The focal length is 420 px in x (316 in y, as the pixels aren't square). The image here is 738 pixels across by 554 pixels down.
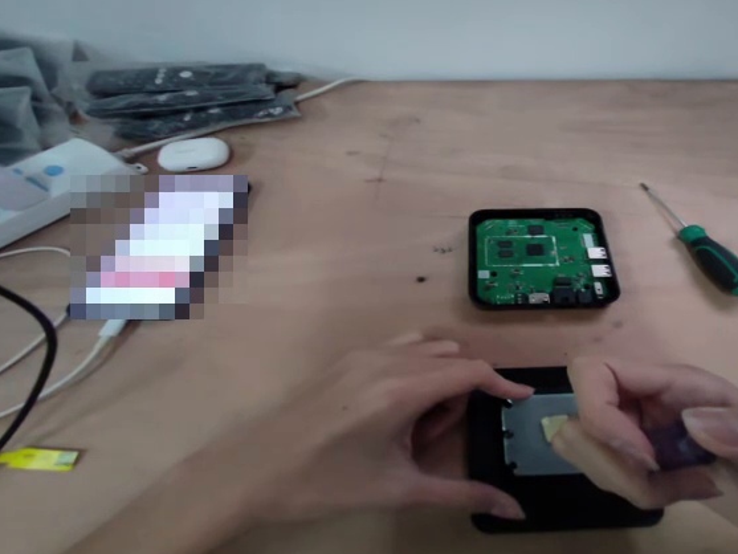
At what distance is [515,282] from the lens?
0.999 feet

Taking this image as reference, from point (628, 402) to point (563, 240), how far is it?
0.18m

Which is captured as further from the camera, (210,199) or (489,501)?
(210,199)

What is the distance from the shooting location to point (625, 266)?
298mm

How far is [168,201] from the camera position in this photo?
402mm

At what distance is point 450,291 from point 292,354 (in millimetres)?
124

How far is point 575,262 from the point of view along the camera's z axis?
0.975 feet

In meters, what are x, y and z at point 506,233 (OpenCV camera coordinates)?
(0.112, -0.046, 0.327)

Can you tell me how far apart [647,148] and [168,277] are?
0.47 meters

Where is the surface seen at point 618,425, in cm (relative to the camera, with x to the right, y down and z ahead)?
(9.0, 7.2, 14.6)

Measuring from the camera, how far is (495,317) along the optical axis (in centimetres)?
30.4

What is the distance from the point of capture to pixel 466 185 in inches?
14.54

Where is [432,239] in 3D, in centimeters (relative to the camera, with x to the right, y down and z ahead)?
(5.3, -4.1, 35.1)

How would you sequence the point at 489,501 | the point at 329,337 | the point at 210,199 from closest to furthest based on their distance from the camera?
the point at 489,501, the point at 329,337, the point at 210,199

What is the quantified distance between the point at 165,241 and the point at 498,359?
30.1cm

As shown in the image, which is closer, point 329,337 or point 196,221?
point 329,337

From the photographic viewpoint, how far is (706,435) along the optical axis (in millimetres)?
119

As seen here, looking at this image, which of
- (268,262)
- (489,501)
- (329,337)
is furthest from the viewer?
(268,262)

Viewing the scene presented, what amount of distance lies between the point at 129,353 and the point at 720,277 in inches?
17.24

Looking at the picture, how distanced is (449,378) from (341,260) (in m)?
0.17

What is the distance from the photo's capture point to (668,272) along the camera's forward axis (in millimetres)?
287

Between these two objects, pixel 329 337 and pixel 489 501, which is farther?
pixel 329 337

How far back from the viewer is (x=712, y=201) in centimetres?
30.0
